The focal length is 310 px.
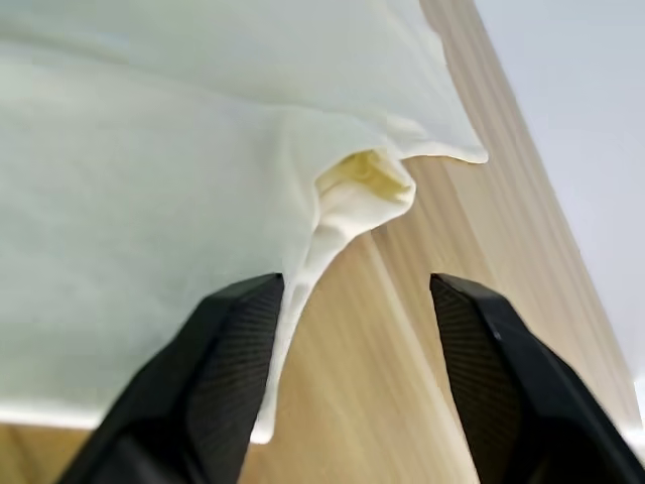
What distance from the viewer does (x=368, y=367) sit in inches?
5.93

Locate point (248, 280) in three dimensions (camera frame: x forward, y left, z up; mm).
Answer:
(88, 23, -6)

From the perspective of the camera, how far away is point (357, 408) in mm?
141

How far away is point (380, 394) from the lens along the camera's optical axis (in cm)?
15.1

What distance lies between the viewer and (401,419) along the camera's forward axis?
15.5 cm

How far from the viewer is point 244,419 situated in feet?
0.243

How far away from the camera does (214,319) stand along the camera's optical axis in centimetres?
6.6

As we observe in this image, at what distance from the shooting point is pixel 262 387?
0.085m

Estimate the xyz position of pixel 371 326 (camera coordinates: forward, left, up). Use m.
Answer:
(0.158, -0.023, -0.035)

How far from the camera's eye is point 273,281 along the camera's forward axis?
91 mm

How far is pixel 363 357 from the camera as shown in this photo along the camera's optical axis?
151mm

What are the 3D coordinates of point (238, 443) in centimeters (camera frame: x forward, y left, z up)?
(7.1, 2.1, -4.3)
